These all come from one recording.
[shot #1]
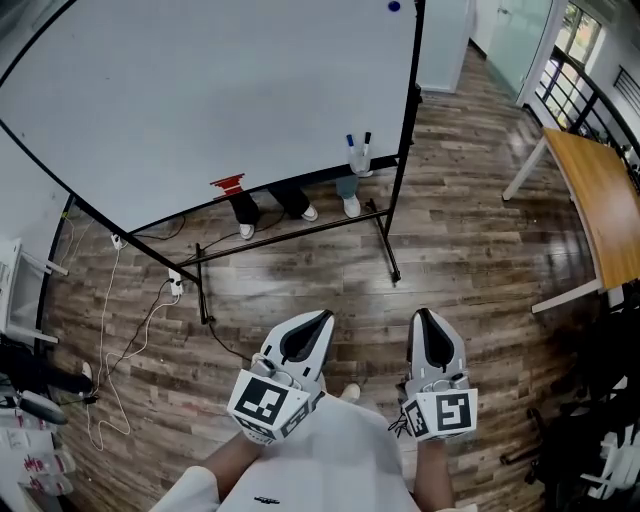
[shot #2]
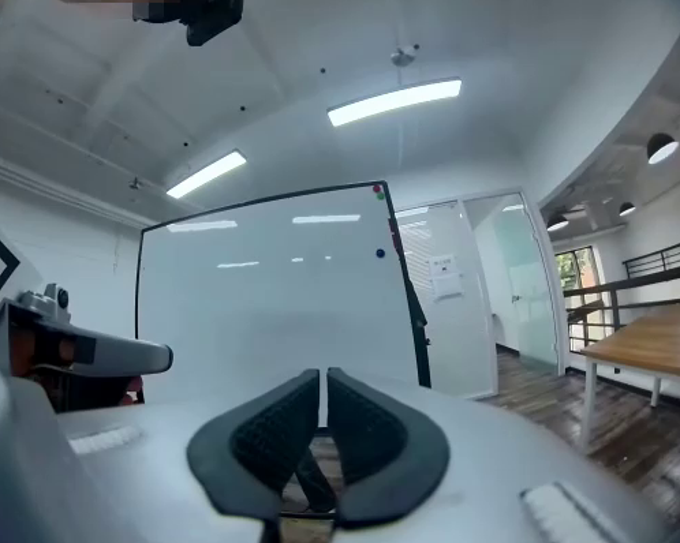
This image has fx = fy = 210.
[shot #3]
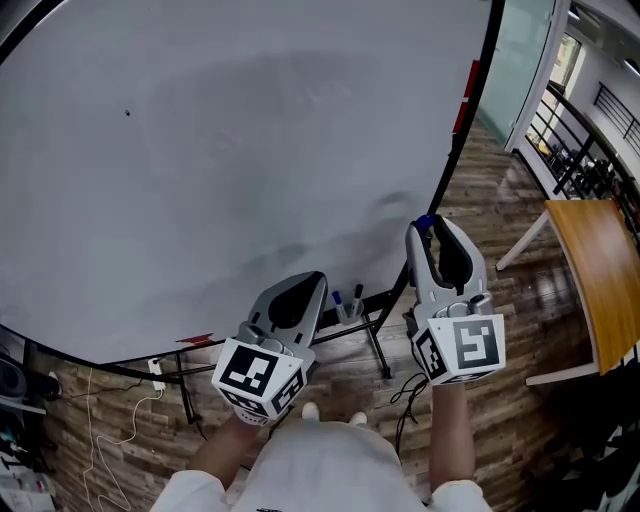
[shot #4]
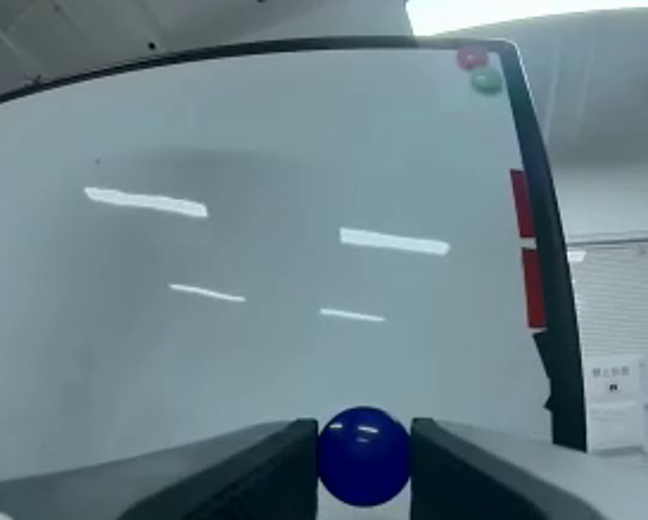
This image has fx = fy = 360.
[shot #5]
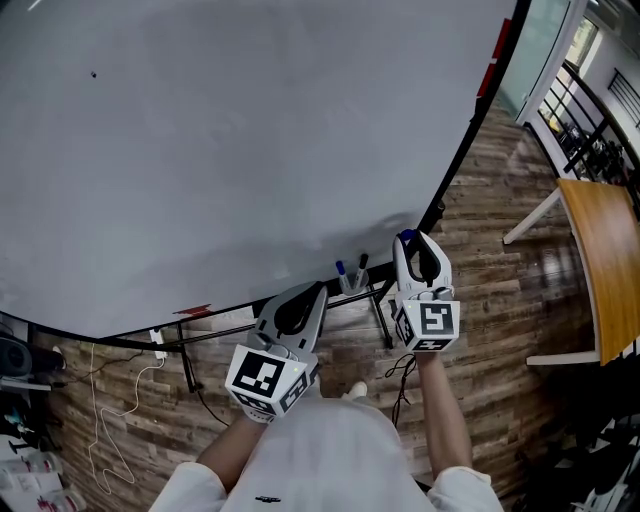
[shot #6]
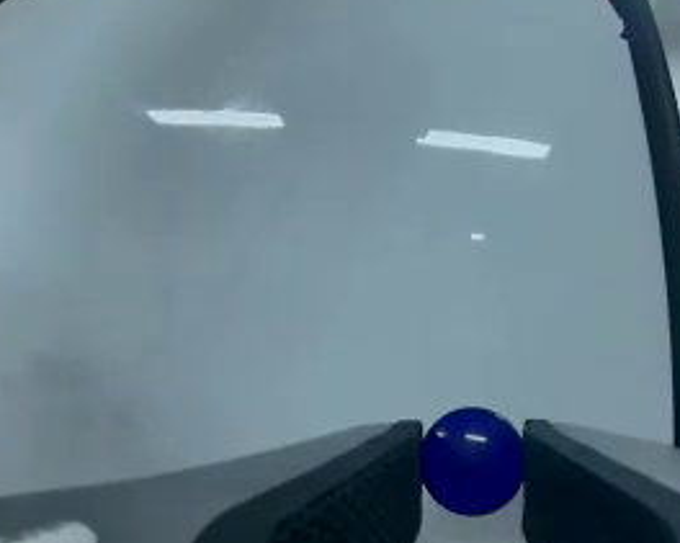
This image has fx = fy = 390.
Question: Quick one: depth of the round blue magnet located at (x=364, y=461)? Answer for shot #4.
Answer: roughly 0.10 m

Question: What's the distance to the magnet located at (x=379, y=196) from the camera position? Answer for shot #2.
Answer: roughly 0.77 m

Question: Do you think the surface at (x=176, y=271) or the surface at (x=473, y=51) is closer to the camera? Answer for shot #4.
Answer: the surface at (x=176, y=271)

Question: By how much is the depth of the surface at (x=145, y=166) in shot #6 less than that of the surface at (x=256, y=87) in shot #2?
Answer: 1.49 m

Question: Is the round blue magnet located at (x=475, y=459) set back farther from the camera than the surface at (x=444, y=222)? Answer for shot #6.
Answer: no

